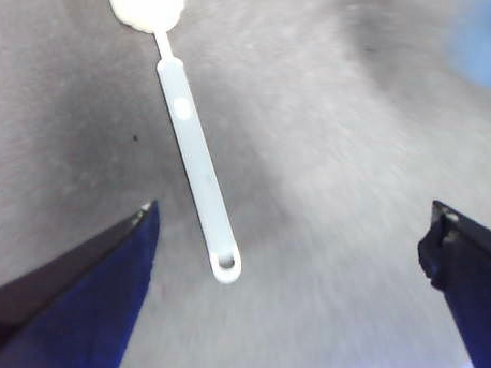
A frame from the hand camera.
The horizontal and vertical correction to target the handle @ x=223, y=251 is 0.048m left and 0.126m down.
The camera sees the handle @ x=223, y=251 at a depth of 0.329m.
